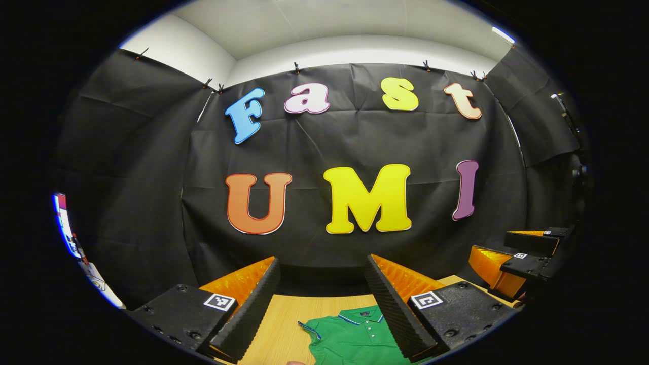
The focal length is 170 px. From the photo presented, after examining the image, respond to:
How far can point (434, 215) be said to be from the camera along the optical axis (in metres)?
0.49

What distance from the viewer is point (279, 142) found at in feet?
1.91

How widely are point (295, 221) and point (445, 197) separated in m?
0.57

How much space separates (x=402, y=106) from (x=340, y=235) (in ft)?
2.14

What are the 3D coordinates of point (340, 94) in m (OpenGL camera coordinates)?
(0.069, 0.436, -0.586)

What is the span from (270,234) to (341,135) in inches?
19.11

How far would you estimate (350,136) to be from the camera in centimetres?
56.5

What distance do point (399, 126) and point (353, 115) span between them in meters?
0.19

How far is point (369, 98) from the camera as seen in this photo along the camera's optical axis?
1.872 feet

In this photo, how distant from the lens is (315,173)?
55.6 centimetres

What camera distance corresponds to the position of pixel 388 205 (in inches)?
20.19

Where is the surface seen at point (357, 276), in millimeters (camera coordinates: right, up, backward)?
(119, -379, -488)

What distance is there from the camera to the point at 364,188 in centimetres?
53.2

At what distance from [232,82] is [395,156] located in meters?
0.96

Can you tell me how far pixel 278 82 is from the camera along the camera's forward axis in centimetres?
61.3

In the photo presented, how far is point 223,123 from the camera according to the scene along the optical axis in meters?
0.60

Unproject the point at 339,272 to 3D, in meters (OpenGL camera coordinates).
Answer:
(0.056, -0.359, -0.493)

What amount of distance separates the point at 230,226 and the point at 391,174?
0.64 metres
